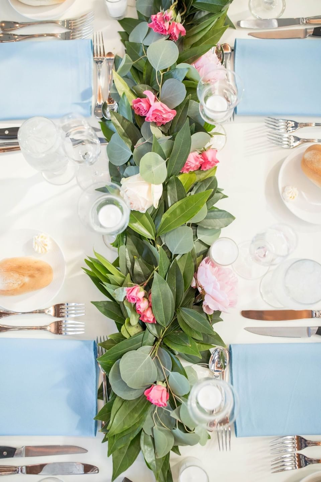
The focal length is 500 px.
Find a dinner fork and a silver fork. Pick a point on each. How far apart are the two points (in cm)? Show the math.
Dinner fork: at (99, 63), depth ≈ 111.1 cm
Silver fork: at (102, 371), depth ≈ 102.8 cm
Offset in the image plane ≈ 66.1 cm
Depth offset = 111.1 − 102.8 = 8.3 cm
Total distance = √(offset in the image plane² + depth offset²) = √(66.1² + 8.3²) = 66.6 cm
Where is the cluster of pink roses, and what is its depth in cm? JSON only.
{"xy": [153, 109], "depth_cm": 90.2}
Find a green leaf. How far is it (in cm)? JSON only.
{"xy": [162, 301], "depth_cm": 89.1}
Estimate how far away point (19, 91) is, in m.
1.11
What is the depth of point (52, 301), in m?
1.06
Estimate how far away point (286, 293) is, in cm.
103.1
